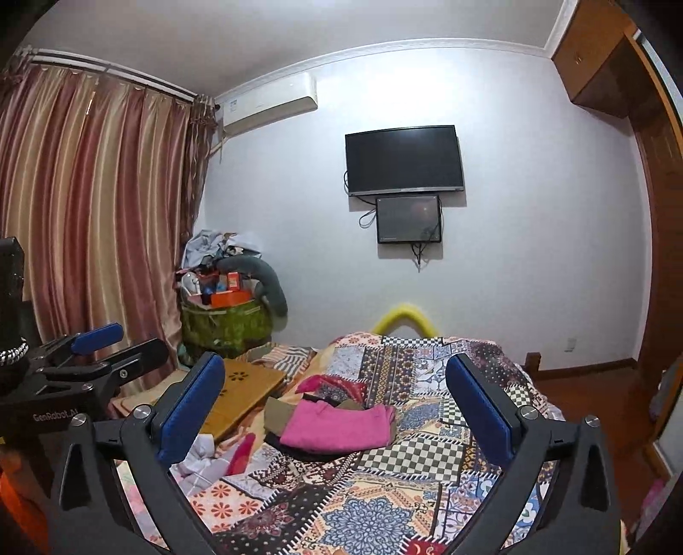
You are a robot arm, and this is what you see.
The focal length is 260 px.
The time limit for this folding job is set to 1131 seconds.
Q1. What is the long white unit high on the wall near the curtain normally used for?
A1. It is an air conditioner, used to cool or heat the room.

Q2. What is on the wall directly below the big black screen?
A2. a smaller dark screen

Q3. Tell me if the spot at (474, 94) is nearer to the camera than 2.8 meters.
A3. Yes.

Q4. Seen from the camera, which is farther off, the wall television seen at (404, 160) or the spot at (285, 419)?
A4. The wall television seen at (404, 160).

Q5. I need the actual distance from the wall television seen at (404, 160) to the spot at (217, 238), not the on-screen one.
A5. 1.52 meters.

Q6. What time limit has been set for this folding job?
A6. 1131 seconds

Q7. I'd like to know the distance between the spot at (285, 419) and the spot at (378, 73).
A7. 2.09 meters.

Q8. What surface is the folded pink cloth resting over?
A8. It is on a bed with a patchwork-patterned cover, on top of some other folded clothes.

